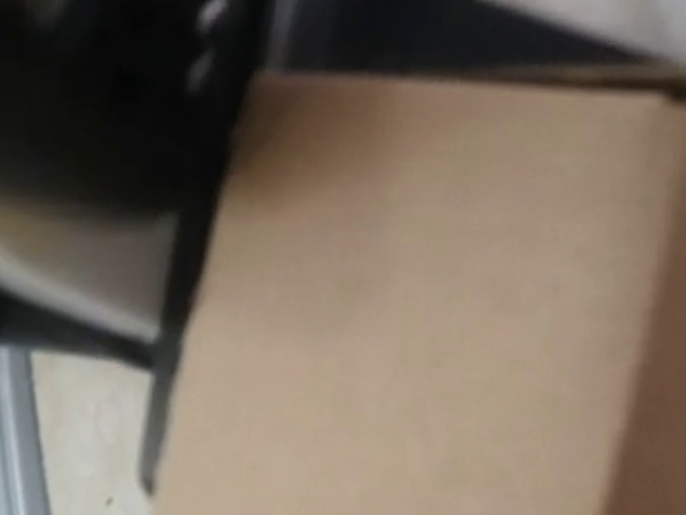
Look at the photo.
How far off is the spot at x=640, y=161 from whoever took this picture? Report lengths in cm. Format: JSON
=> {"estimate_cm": 7.5}
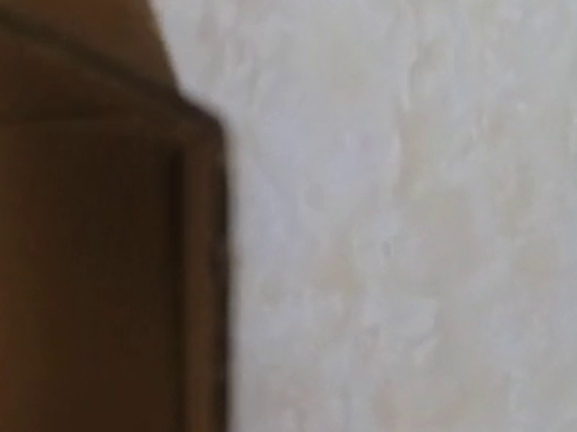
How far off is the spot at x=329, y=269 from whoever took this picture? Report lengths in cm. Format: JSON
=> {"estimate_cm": 29.3}
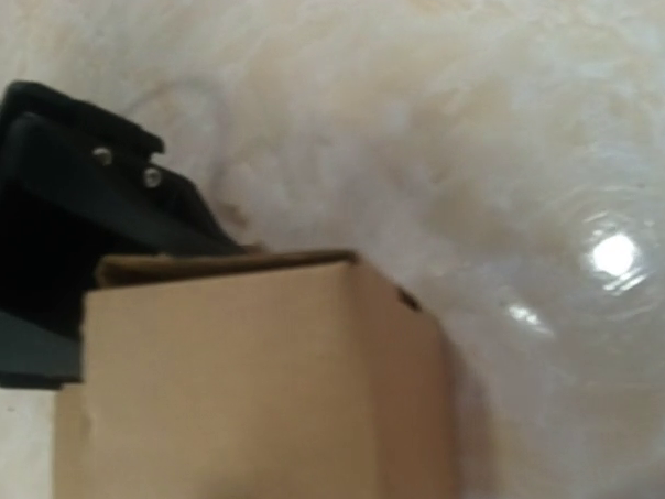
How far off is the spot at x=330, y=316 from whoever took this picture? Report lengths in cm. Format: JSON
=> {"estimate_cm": 10.0}
